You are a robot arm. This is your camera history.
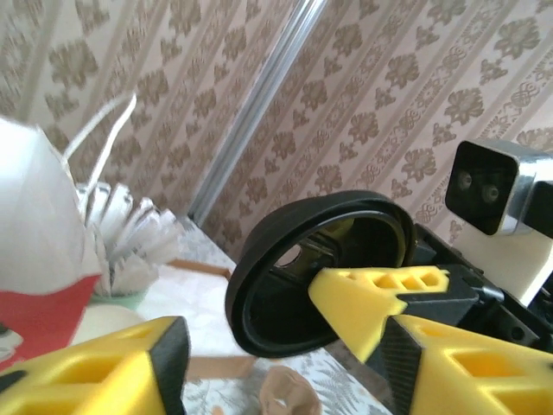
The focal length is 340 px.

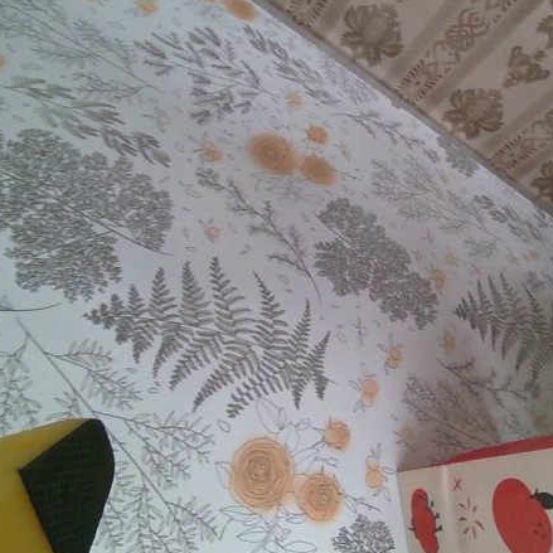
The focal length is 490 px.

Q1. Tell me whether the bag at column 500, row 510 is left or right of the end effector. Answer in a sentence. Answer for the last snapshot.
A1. The lateral correction needed for the bag at column 500, row 510 is to the right.

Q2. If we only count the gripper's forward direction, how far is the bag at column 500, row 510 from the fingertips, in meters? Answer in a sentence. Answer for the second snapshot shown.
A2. The remaining forward travel before the fingers are even with the bag at column 500, row 510 is 0.103 metres.

